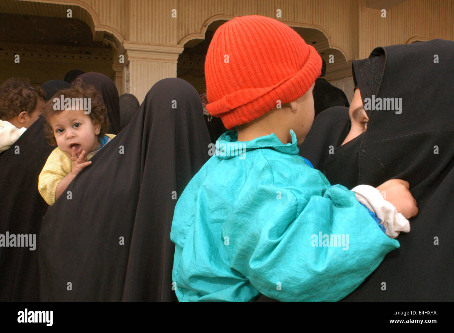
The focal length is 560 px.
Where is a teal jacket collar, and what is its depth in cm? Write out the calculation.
Location: (243, 147)
Opposite edges: (214, 146), (296, 143)
Size in the image = √((296 - 214)² + (146 - 143)²) = 82 px
Physical size ≈ 13.9 cm
Depth = focal length × physical size / size in the image = 560 × 13.9 / 82 = 94.9 cm
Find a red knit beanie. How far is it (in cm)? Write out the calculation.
Location: (256, 69)
Opposite edges: (207, 95), (304, 42)
Size in the image = √((304 - 207)² + (95 - 42)²) = 111 px
Physical size ≈ 19.1 cm
Depth = focal length × physical size / size in the image = 560 × 19.1 / 111 = 96.4 cm
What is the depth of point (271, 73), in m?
0.966
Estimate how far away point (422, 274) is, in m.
0.862
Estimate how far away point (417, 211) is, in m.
0.877
